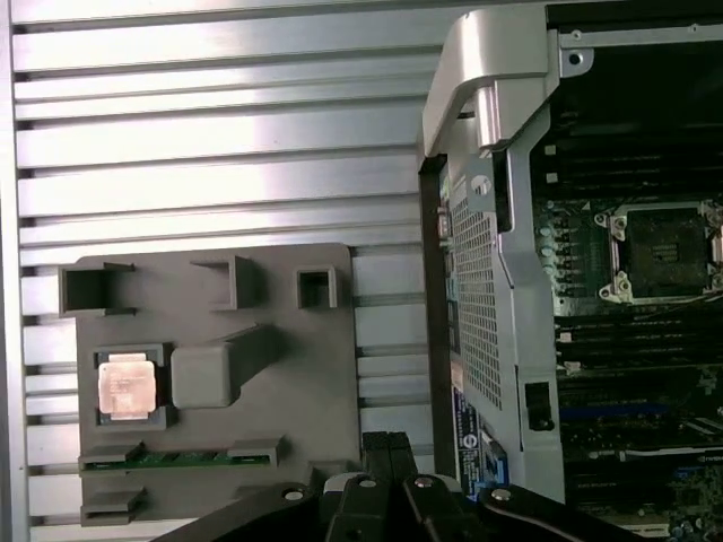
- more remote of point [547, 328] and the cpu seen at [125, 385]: The cpu seen at [125, 385]
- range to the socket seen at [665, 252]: 0.33 m
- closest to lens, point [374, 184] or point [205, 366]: Point [205, 366]
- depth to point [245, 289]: 0.33 m
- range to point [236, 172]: 0.36 m
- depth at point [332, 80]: 0.36 m
